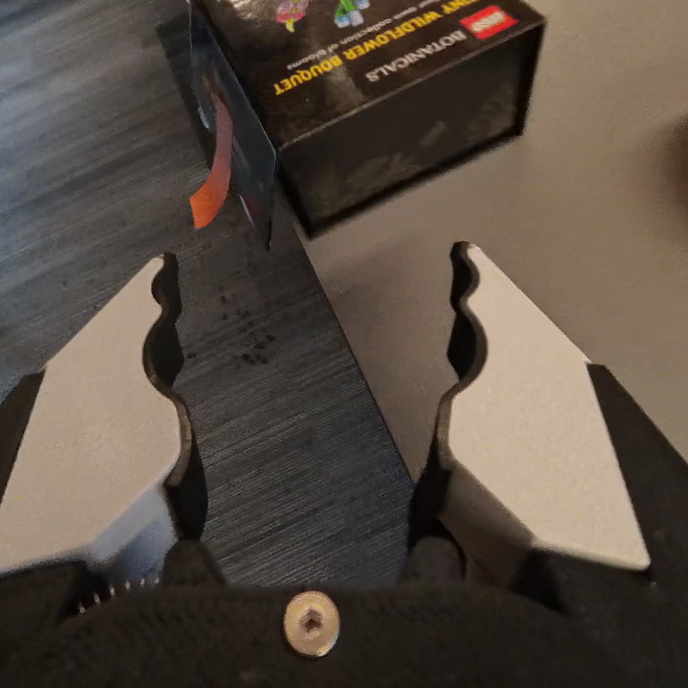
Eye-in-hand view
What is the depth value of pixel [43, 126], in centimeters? Approximately 152.3 cm.
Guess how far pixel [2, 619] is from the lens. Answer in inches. 2.2 in.
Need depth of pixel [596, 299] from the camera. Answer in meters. 0.187 m or so.
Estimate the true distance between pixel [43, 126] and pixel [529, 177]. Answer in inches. It's about 73.4 in.
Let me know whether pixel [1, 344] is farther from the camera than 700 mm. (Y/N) Y
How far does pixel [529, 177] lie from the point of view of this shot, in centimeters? 21.2 cm or so.
